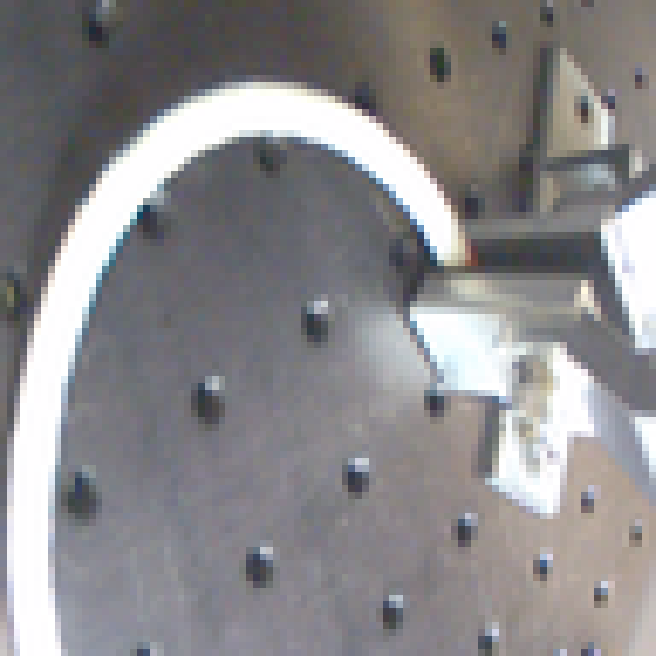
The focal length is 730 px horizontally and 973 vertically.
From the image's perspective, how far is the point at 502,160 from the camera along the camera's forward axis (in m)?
0.17

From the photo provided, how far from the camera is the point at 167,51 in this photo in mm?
114

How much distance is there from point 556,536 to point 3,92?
0.15 metres

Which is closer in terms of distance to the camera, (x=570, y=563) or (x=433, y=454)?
(x=433, y=454)

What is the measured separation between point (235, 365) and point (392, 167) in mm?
40

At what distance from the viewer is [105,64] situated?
107 millimetres

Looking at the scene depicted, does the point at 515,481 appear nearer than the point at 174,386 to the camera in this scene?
No

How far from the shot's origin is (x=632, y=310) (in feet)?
0.41

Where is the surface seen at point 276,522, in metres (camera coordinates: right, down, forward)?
(-0.009, 0.026, 0.127)

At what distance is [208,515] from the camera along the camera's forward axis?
11.8cm

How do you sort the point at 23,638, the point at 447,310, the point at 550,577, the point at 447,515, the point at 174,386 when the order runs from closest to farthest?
the point at 23,638 < the point at 174,386 < the point at 447,310 < the point at 447,515 < the point at 550,577

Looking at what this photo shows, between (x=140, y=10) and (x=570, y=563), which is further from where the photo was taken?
(x=570, y=563)

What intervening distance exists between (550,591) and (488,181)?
0.271 ft

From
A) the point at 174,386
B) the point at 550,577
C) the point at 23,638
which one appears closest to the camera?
the point at 23,638

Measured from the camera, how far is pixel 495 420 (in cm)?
16.6

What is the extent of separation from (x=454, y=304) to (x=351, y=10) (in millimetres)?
48

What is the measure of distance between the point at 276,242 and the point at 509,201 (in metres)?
0.07

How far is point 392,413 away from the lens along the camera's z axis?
14.5cm

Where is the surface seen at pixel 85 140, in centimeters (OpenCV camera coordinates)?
(-3.7, -2.1, 10.5)

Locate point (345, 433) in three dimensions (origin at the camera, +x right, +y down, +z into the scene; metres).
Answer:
(0.003, 0.015, 0.137)

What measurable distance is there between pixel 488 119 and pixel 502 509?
69mm

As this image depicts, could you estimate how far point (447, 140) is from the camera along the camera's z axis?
0.16 metres

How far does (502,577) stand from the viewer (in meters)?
0.17
